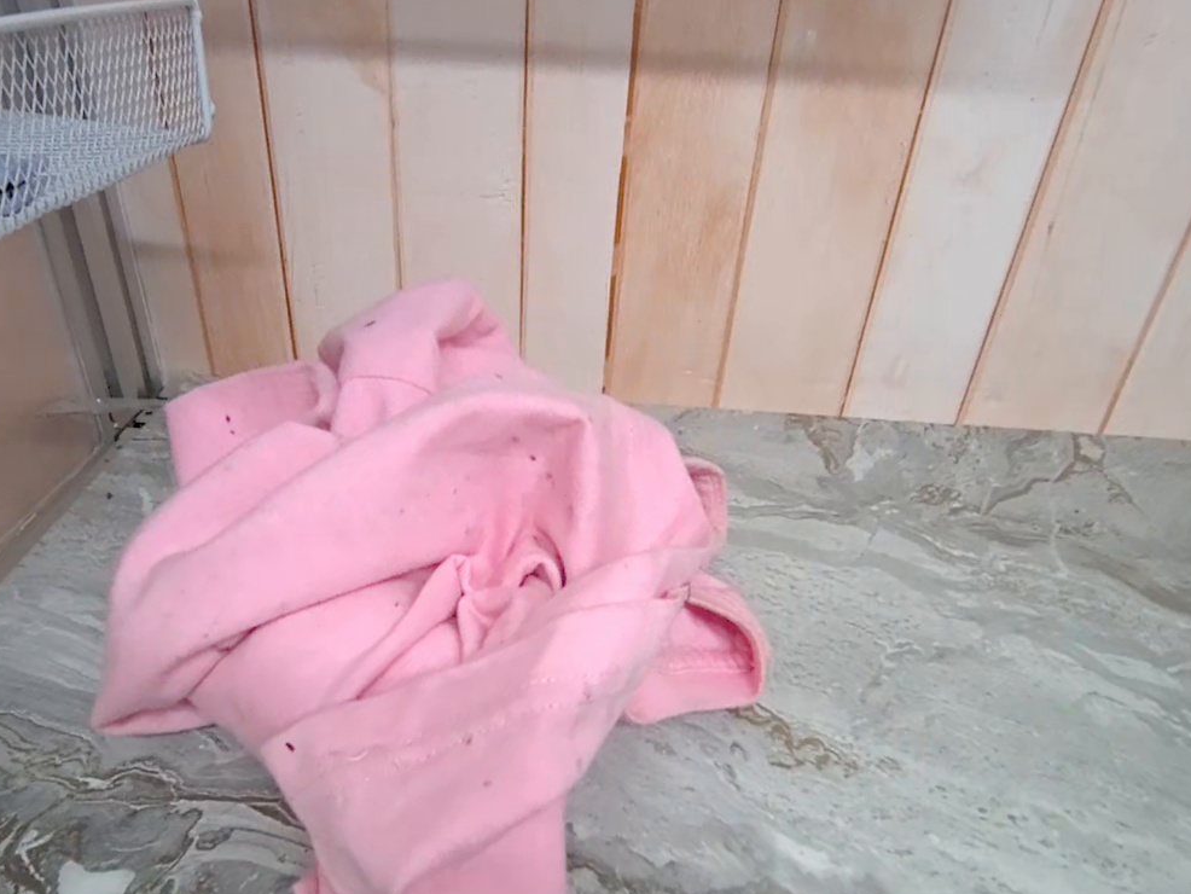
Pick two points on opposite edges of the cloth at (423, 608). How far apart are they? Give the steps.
True size: about 12.9 cm
Edges: (286, 800), (576, 395)
Size in the image = sqrt((576 - 286)^2 + (800 - 395)^2) = 498 px
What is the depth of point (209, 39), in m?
0.402
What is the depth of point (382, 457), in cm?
22.9
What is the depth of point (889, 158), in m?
0.393
